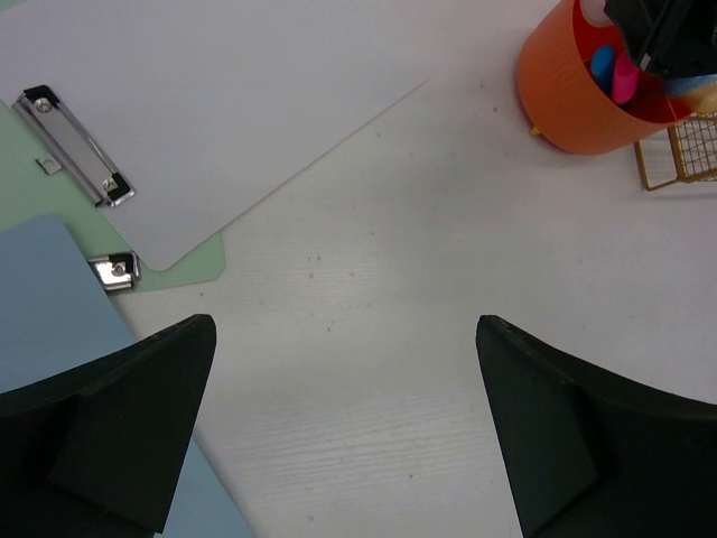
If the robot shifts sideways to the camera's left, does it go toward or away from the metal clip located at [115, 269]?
toward
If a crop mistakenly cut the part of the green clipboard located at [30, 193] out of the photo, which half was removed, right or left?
left
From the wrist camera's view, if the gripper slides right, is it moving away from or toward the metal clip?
away from
